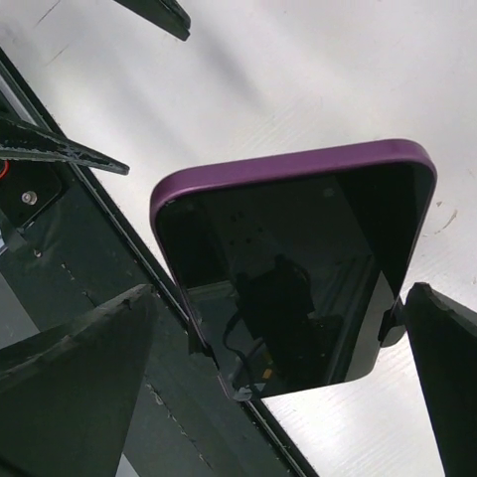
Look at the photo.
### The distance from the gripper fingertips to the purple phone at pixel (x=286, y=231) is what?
1.8 in

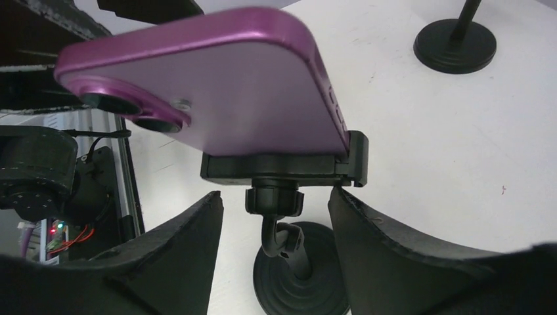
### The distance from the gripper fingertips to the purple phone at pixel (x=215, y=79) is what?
3.3 in

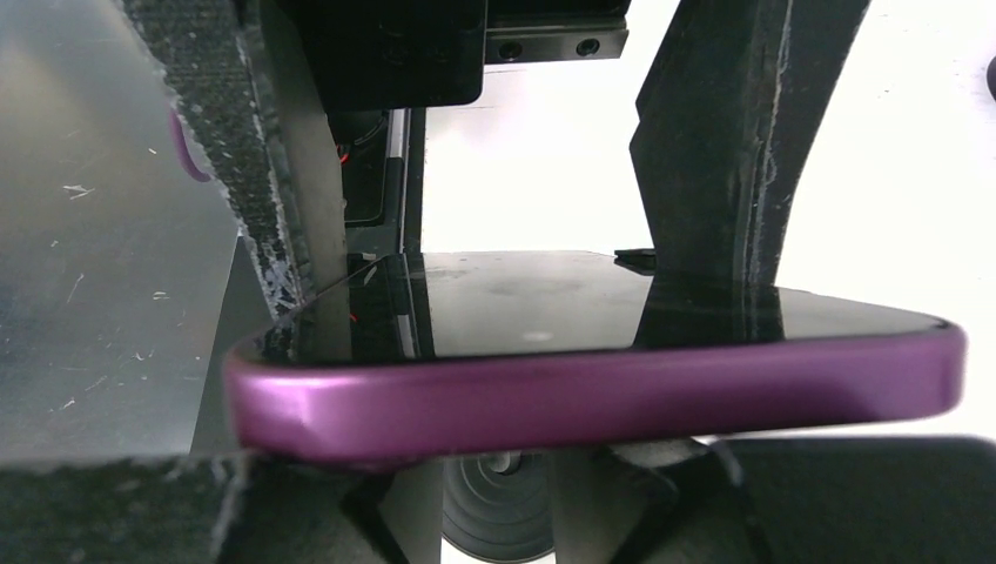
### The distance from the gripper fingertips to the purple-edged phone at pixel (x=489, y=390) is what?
3.5 in

